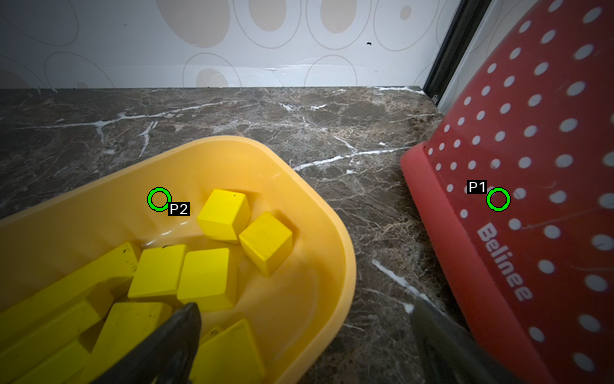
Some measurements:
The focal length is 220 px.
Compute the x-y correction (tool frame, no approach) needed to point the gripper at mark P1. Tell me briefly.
Approximately 4.9 inches right and 0.8 inches up.

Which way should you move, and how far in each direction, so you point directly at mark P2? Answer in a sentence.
Move 4.8 inches left and 0.1 inches up to align with mark P2.

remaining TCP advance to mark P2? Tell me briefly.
Estimated 3.6 inches.

